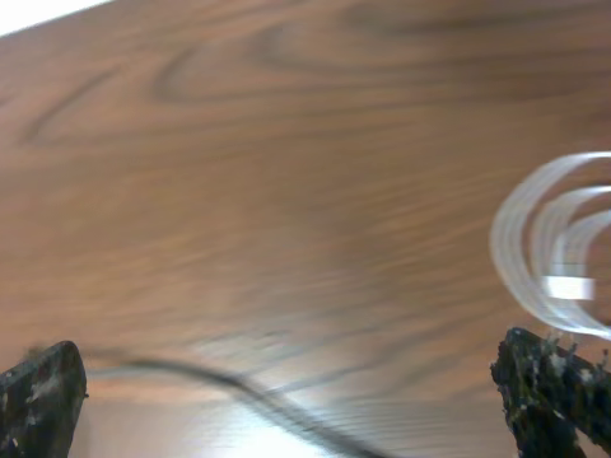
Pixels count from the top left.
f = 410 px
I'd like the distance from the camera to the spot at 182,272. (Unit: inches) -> Approx. 12.8 in.
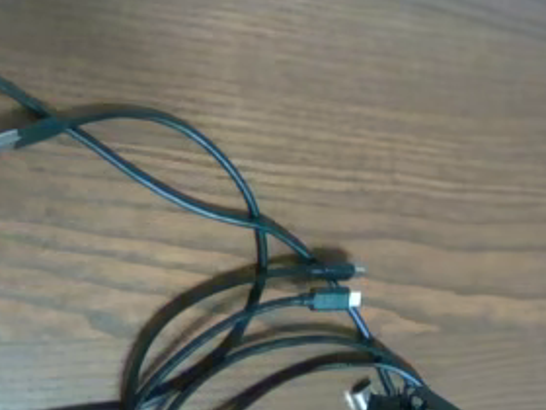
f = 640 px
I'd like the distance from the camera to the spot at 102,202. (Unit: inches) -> Approx. 11.6 in.
